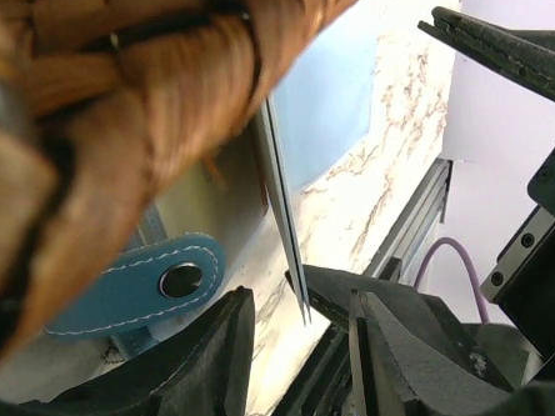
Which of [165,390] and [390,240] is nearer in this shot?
[165,390]

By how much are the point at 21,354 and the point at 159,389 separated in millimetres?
54

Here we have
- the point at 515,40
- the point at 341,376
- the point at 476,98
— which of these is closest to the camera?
the point at 515,40

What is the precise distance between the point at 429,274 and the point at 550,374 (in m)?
0.53

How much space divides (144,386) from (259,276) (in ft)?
0.45

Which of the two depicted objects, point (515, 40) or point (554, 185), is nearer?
point (515, 40)

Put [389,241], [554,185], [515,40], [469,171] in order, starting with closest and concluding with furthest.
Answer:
[515,40] < [554,185] < [389,241] < [469,171]

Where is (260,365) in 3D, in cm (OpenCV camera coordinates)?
(-0.8, 7.7, 23.7)

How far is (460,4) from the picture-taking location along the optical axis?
0.48 m

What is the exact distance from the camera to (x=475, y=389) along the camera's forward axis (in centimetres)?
7.2

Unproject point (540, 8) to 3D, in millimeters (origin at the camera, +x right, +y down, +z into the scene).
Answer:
(264, -201, 480)

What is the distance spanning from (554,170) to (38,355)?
0.17 meters

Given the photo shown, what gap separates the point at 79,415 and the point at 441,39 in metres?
0.12

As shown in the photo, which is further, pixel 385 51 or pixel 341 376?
pixel 341 376

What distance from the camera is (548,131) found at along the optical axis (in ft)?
1.74

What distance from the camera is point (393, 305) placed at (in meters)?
0.17

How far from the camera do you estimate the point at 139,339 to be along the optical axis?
0.410ft

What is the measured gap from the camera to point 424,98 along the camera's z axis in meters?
0.43

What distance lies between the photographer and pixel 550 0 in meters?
0.47

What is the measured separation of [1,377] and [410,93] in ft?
1.12

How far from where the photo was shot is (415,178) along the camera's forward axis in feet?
1.55

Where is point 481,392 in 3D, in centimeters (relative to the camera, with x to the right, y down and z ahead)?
(3.1, 2.8, 7.0)

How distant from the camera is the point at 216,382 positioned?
0.11 meters
